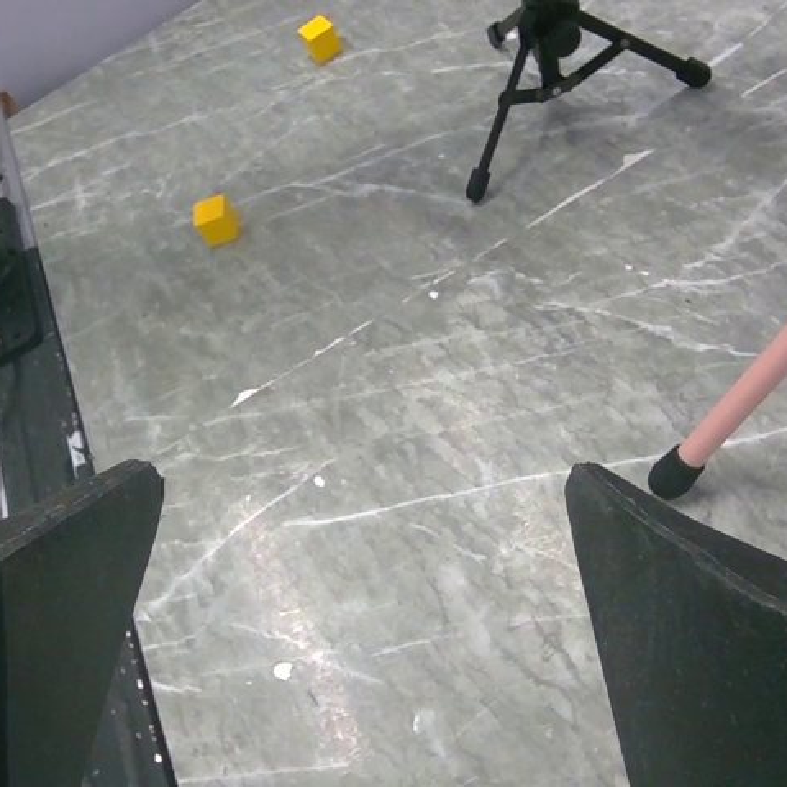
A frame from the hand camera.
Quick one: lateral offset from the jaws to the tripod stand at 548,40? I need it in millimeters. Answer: right by 110 millimetres
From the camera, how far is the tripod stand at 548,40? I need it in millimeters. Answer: 458 millimetres
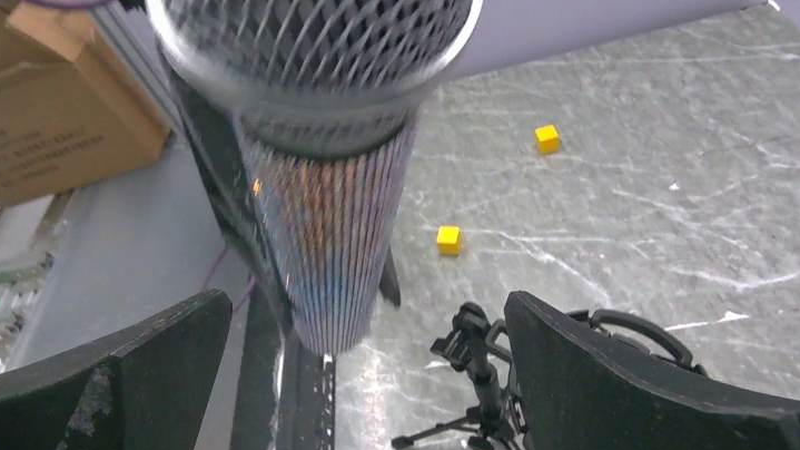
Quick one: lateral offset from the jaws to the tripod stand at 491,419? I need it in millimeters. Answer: right by 94 millimetres
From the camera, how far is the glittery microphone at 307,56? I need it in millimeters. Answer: 66 millimetres
